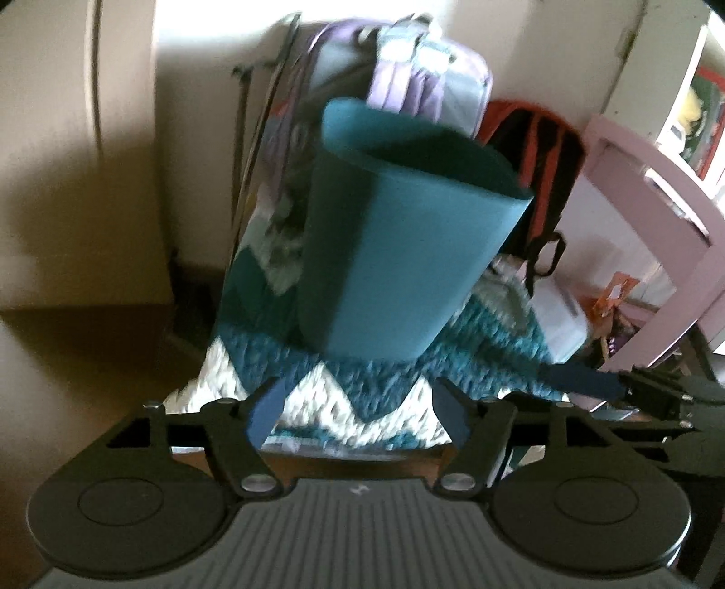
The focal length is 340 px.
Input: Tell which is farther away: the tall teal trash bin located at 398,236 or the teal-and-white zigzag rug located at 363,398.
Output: the teal-and-white zigzag rug
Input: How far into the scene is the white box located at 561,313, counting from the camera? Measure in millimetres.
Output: 824 millimetres
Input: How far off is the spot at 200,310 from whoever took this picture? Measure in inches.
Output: 35.5 inches
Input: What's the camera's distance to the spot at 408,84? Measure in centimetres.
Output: 40.5 centimetres
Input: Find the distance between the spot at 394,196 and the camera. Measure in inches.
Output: 10.4 inches
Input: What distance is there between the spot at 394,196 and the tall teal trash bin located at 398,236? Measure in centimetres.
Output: 4.4 centimetres
